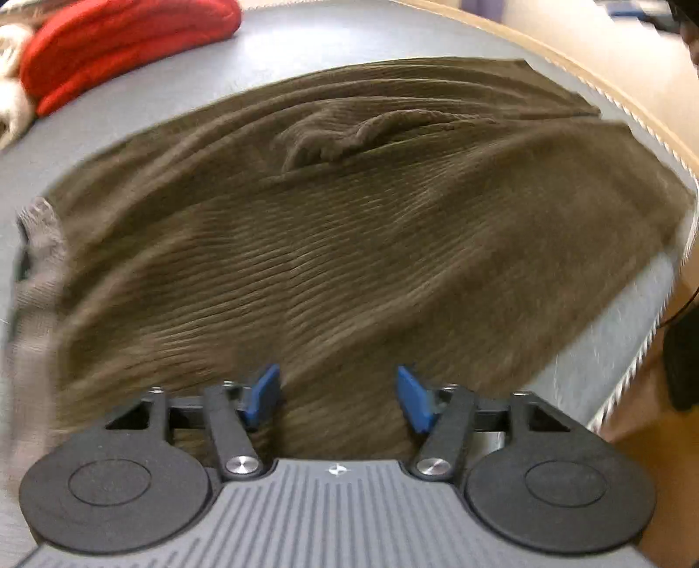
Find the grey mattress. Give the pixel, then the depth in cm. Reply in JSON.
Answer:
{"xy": [280, 53], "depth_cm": 52.2}

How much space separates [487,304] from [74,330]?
27.7 cm

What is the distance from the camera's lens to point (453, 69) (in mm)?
381

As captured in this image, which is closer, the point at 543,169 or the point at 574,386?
the point at 574,386

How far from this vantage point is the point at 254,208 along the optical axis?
0.222m

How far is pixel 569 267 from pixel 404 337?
0.163 metres

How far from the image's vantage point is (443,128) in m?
0.291

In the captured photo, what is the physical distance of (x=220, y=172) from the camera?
0.238m

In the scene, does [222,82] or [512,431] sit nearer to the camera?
[512,431]

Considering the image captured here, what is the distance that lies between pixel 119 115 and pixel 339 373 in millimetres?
557

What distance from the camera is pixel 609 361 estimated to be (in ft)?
0.591

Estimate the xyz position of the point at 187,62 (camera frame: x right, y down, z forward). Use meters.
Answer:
(-0.348, -0.519, 0.523)

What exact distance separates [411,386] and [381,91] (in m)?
0.344

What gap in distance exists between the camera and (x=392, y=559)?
3.8cm

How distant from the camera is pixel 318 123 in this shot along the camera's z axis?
0.262m

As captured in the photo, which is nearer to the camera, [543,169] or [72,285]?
[72,285]

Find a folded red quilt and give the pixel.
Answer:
[127, 48]

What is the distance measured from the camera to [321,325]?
0.181m

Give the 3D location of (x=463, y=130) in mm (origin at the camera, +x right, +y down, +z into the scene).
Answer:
(127, -174, 295)
